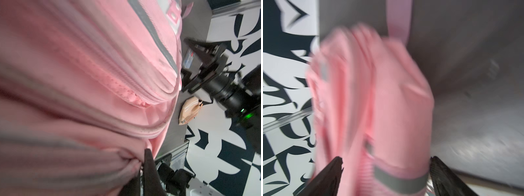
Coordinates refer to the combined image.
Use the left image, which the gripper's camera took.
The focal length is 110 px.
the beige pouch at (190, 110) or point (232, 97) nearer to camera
point (232, 97)

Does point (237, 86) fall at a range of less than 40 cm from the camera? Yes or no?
yes

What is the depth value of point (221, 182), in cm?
55.5

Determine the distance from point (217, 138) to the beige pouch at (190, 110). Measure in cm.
21.1

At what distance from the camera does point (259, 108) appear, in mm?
195

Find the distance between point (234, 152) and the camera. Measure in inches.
20.1

